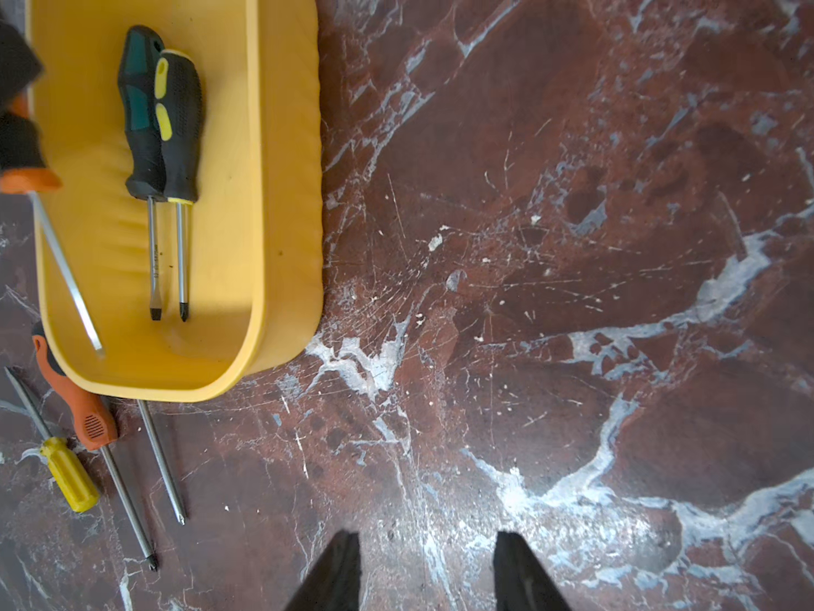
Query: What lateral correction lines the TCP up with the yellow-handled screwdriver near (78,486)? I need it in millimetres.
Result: left by 279mm
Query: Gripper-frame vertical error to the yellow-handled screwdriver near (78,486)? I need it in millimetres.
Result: down by 148mm
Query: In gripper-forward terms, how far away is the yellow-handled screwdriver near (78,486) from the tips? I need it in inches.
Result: about 6.0in
